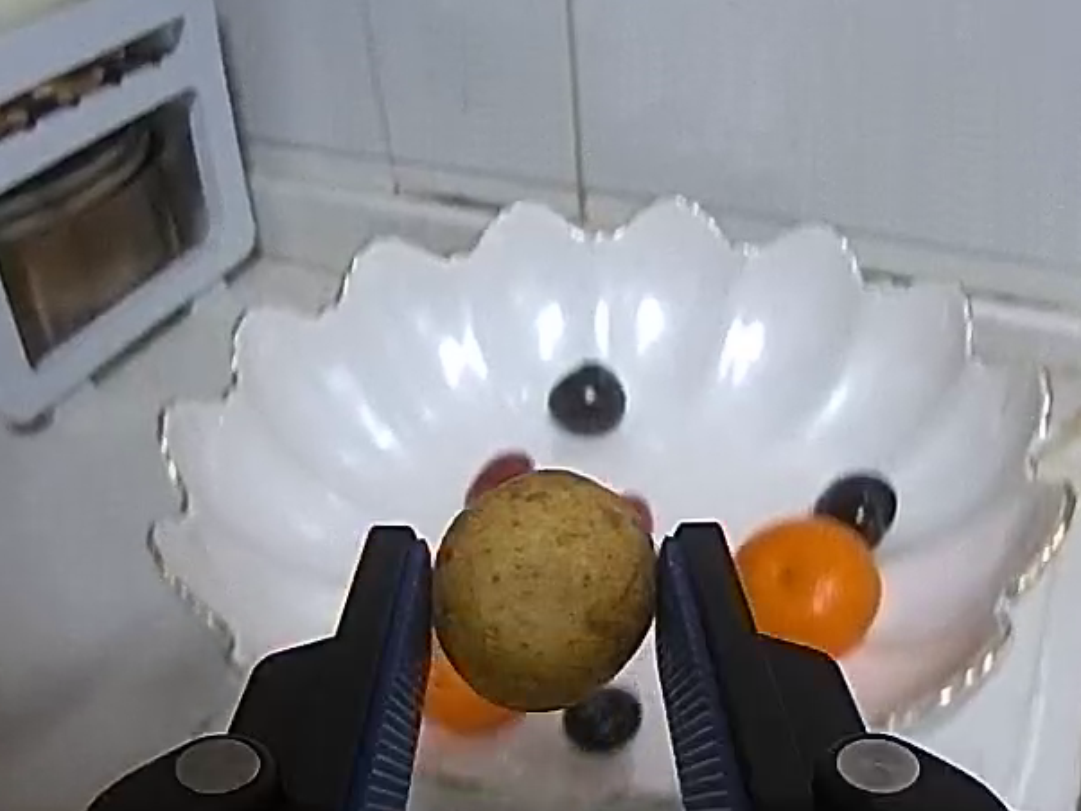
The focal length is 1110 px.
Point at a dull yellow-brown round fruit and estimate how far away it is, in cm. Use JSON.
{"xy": [550, 558], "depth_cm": 11.6}
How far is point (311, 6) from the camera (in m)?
0.53
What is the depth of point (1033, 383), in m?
0.33
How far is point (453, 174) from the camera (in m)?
0.54
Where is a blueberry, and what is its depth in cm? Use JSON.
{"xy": [591, 404], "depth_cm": 42.0}
